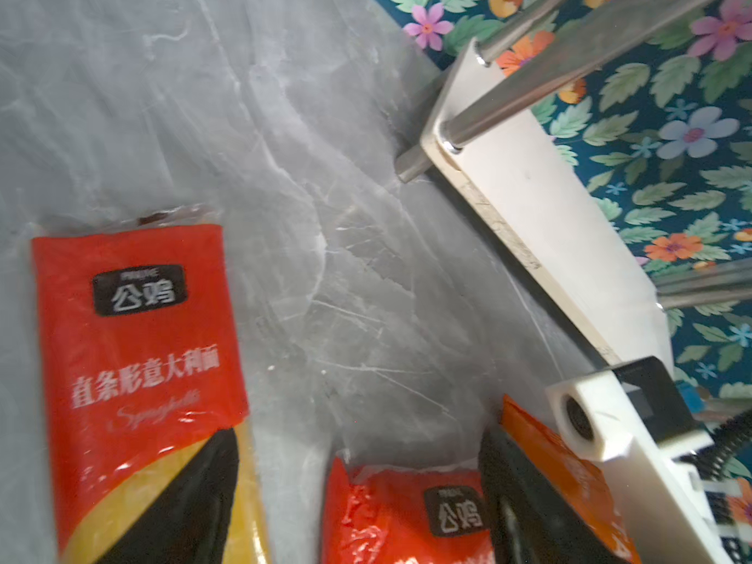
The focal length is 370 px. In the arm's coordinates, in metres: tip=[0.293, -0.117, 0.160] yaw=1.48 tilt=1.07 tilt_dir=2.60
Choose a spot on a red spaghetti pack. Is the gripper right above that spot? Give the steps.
Red spaghetti pack: pixel (171, 414)
Spot straight below the gripper: (195, 435)
Offset right in the picture ≈ -0.020 m
Offset up in the picture ≈ 0.008 m
Picture right, in the arm's axes = (cos(yaw), sin(yaw)) = (cos(1.48), sin(1.48)) = (0.091, 0.996)
Picture up, in the arm's axes = (-sin(yaw), cos(yaw)) = (-0.996, 0.091)
Move = offset right · picture right + offset up · picture up = -0.020 · (0.091, 0.996) + 0.008 · (-0.996, 0.091) = (-0.010, -0.019) m
Goal = tip + move = (0.293, -0.117) + (-0.010, -0.019) = (0.283, -0.136) m
Distance to move = √((-0.010)² + (-0.019)²) = 0.021 m
Lined up (within 0.02 m)? 0.021 ≥ 0.02, so no
